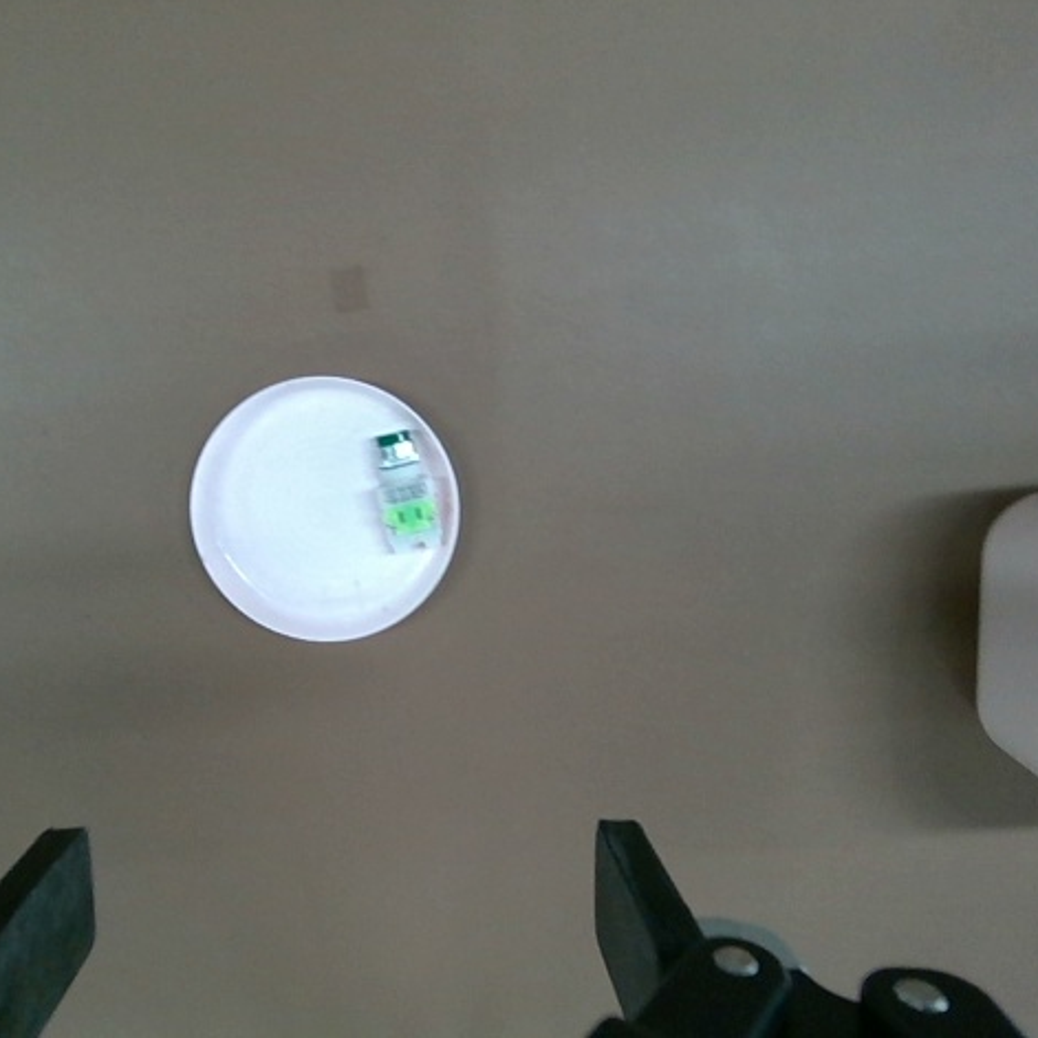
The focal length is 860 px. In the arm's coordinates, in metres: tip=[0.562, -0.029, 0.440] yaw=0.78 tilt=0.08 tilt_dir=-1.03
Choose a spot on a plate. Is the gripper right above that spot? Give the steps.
Plate: pixel (287, 514)
Where the gripper would land: (400, 510)
Offset right in the picture ≈ -0.080 m
Offset up in the picture ≈ -0.005 m
Picture right, in the arm's axes = (cos(yaw), sin(yaw)) = (cos(0.78), sin(0.78)) = (0.711, 0.703)
Picture up, in the arm's axes = (-sin(yaw), cos(yaw)) = (-0.703, 0.711)
Move = offset right × picture right + offset up × picture up = -0.080 × (0.711, 0.703) + (-0.005) × (-0.703, 0.711) = (-0.053, -0.060) m
New position = tip + move = (0.562, -0.029) + (-0.053, -0.060) = (0.509, -0.089) m
Distance to move = √((-0.053)² + (-0.060)²) = 0.080 m
Lined up (within 0.02 m)? 0.080 ≥ 0.02, so no
